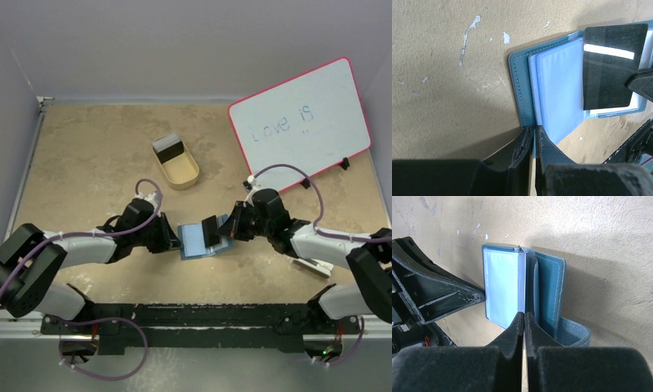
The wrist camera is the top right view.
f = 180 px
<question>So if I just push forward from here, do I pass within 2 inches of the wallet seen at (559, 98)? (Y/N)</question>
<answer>Y</answer>
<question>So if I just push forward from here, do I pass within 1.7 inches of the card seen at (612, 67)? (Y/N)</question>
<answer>N</answer>
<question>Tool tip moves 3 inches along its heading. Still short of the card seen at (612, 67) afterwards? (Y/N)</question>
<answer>N</answer>
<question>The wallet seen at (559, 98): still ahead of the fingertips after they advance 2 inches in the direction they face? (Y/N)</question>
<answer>N</answer>
